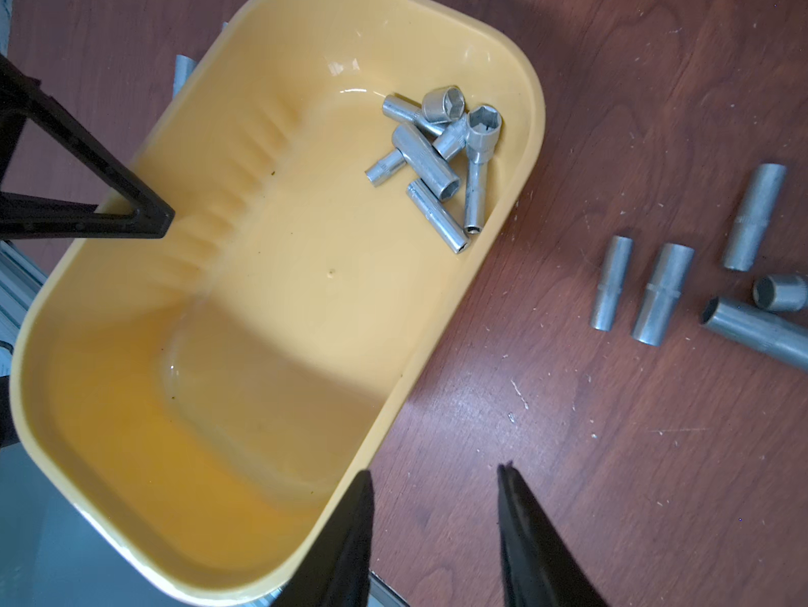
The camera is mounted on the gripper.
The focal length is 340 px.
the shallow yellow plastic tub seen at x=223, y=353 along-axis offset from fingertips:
13 centimetres
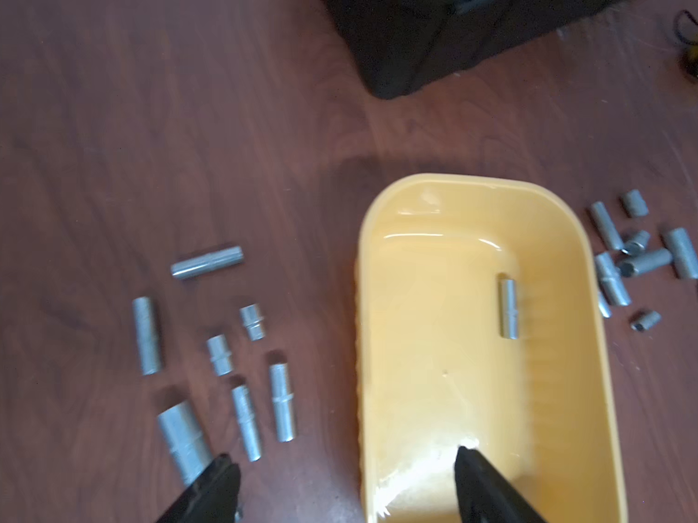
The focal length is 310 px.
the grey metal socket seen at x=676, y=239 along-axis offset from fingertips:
22 centimetres
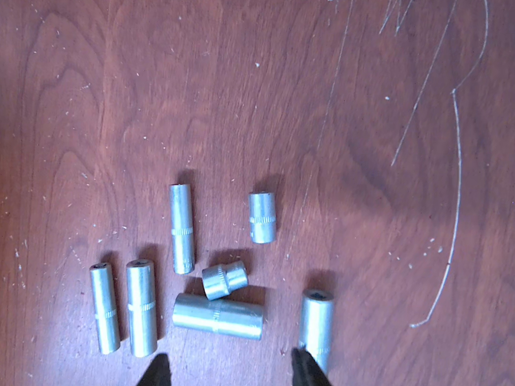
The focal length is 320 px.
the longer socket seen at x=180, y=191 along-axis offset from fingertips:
9 centimetres
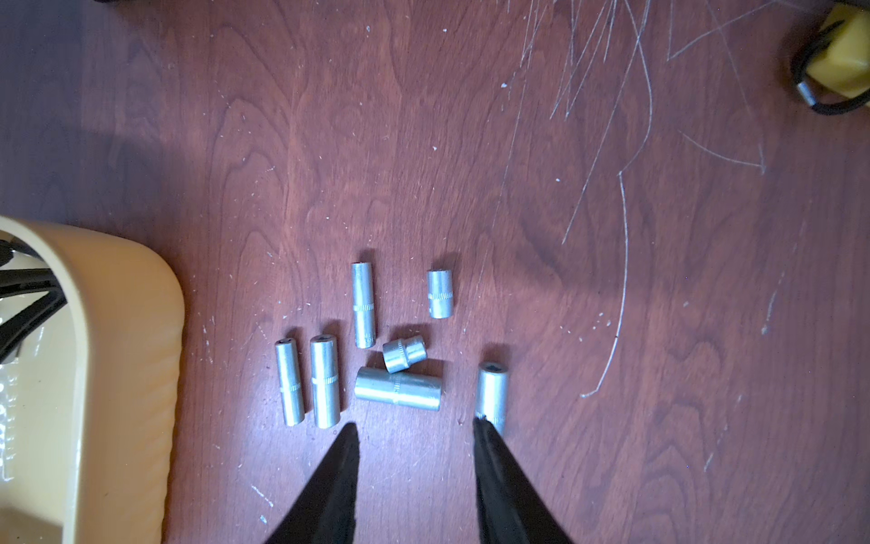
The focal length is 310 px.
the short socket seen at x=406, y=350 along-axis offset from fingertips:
7 centimetres
